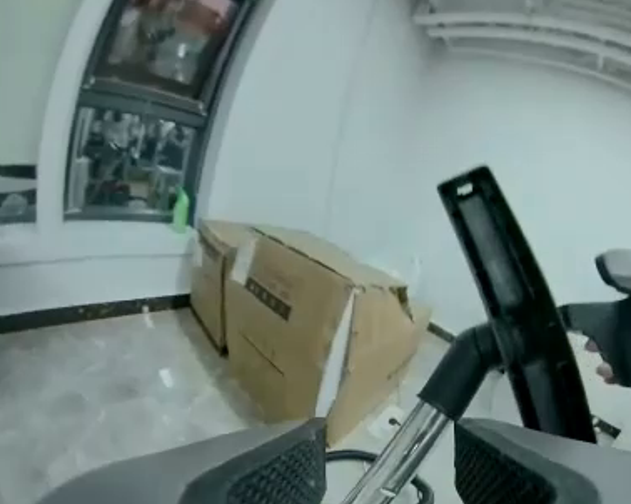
What's the range from the camera to the black nozzle at pixel (508, 299)? Use a full sentence. The distance from the camera to the black nozzle at pixel (508, 299) is 13 cm.
Are the camera and the torn cardboard box at pixel (292, 319) separated by more than 120 cm? No.
Can you estimate how far the torn cardboard box at pixel (292, 319) is from the chrome vacuum wand at pixel (406, 439)? Use a full sentence. The torn cardboard box at pixel (292, 319) lies at a distance from the chrome vacuum wand at pixel (406, 439) of about 59 cm.
How much distance separates the camera from the chrome vacuum wand at pixel (406, 439)? Use a full sentence. The distance between the lens and the chrome vacuum wand at pixel (406, 439) is 14 cm.
Nearer to camera: point (186, 406), or point (516, 156)? Use a full sentence. Comparing point (186, 406) and point (516, 156), the smaller distance from the camera belongs to point (186, 406).
Quick one: depth of point (277, 147)? Tell me briefly. Along the camera's viewing axis, point (277, 147) is 156 cm out.
Please report the distance between the lens and point (530, 201). Use a full sentence. In this image, the depth of point (530, 201) is roughly 145 cm.
